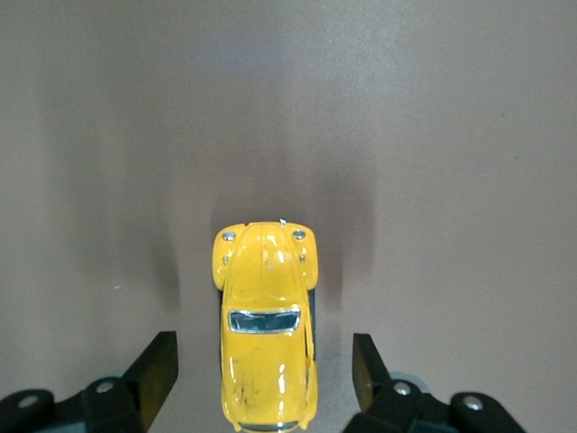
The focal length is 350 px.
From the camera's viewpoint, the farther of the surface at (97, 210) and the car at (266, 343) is the surface at (97, 210).
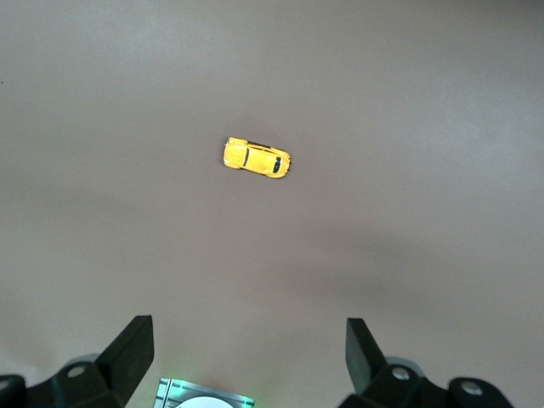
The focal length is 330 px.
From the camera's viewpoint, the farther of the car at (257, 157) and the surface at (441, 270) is the surface at (441, 270).
